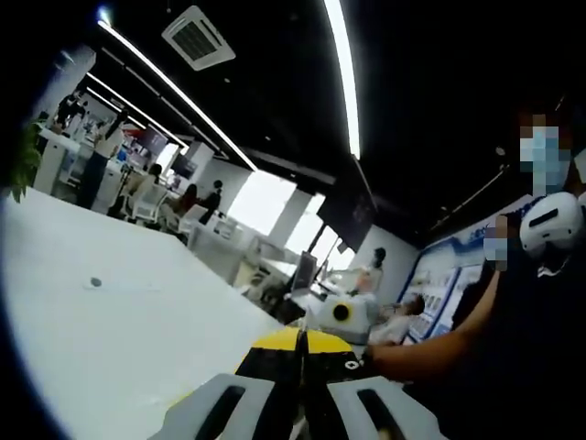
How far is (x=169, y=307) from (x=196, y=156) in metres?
6.19

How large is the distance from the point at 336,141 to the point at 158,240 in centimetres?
310.5

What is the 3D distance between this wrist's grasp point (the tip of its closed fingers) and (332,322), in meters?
0.14

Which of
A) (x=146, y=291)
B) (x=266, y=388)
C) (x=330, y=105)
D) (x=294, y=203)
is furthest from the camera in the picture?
(x=294, y=203)

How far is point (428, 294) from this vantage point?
2594mm

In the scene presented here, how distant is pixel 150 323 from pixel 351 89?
2.02 meters

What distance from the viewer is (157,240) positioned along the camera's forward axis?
833mm

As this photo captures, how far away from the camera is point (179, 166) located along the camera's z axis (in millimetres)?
2834

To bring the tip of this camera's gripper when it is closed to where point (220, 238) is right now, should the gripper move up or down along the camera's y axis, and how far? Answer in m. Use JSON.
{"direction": "up", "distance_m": 0.053}

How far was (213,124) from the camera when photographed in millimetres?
3414

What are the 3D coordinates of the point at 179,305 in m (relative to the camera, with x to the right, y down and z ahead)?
(-0.395, 0.212, 0.504)

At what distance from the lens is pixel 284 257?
14.217 feet

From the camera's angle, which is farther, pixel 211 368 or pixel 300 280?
pixel 300 280

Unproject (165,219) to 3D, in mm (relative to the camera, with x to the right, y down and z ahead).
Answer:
(-2258, -323, 2582)

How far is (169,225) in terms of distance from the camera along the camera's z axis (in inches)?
103.13

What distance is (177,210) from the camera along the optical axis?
2.80 metres

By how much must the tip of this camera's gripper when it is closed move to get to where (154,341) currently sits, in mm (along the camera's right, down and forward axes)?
(-339, 183, 174)

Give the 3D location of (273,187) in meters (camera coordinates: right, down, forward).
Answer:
(-0.877, -1.517, 5.519)

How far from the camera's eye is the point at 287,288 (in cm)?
110.2

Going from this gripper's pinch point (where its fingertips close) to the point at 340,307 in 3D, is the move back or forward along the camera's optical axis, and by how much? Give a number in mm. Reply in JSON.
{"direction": "forward", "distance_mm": 118}

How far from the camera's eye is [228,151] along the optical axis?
5.37m

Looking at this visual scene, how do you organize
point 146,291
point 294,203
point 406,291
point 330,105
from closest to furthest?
1. point 146,291
2. point 330,105
3. point 406,291
4. point 294,203

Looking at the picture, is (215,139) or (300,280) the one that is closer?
(300,280)

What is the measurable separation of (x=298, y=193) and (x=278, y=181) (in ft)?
2.40

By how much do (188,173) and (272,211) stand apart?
2686 millimetres

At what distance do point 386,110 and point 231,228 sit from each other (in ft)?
13.60

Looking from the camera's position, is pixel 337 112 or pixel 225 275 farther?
pixel 337 112
